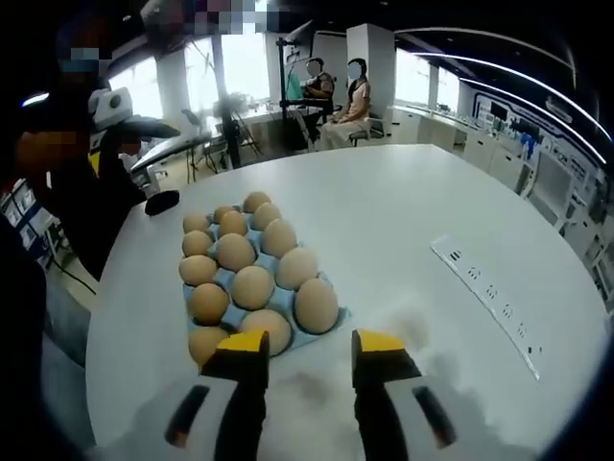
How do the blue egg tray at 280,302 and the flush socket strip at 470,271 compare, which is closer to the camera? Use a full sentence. For the blue egg tray at 280,302 versus the flush socket strip at 470,271, closer to the camera is the blue egg tray.
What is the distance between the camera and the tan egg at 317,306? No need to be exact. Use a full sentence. The estimated depth of the tan egg at 317,306 from the camera is 6 inches.
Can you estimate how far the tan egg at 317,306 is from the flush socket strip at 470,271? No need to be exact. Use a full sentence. The distance of the flush socket strip at 470,271 from the tan egg at 317,306 is about 9 inches.
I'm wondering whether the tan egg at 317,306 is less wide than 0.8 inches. nope
